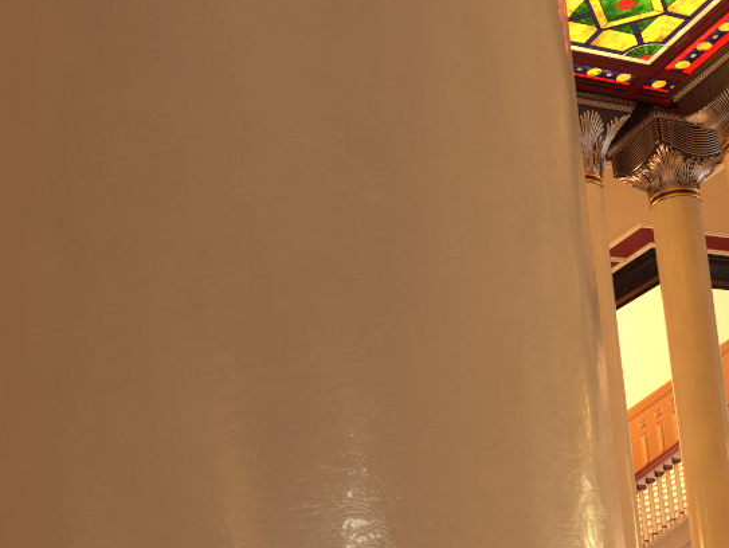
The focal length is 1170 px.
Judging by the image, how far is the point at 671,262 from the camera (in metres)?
8.01

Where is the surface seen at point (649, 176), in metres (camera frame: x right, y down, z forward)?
(2.02, -0.69, 8.30)

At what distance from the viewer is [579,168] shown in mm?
610

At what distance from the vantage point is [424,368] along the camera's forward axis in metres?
0.46

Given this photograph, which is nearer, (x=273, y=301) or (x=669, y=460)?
(x=273, y=301)

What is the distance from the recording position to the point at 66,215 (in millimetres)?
489

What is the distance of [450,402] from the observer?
0.46 meters

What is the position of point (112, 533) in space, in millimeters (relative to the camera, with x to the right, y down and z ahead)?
(-91, 96, 434)

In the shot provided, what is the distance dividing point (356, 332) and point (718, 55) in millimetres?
7510

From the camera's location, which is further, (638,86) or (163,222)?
(638,86)

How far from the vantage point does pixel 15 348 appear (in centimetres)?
48

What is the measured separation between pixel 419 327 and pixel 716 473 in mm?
7436

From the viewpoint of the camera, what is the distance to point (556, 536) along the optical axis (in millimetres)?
477

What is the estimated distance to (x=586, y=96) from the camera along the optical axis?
7.89m

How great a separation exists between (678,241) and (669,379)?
34.3ft

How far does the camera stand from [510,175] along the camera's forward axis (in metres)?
0.53

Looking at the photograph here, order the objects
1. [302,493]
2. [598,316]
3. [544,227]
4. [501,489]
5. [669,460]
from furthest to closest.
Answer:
[669,460] > [598,316] > [544,227] > [501,489] > [302,493]

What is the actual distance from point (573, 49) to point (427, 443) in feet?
25.5

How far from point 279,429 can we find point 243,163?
0.11 m

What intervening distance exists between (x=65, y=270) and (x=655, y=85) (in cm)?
836

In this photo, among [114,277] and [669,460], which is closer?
[114,277]

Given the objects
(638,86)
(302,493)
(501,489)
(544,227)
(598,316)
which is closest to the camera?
(302,493)

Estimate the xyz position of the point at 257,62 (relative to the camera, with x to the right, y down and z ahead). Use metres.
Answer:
(-0.04, -0.08, 0.50)
